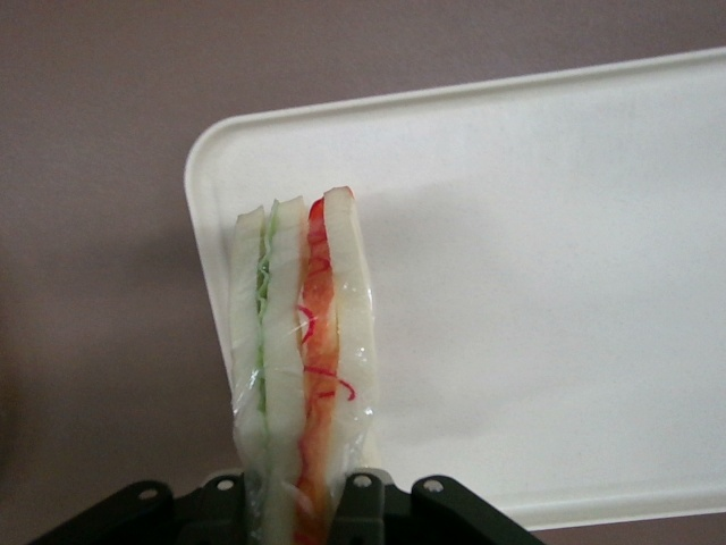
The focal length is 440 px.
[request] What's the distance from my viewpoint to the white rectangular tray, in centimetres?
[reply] 24.6 cm
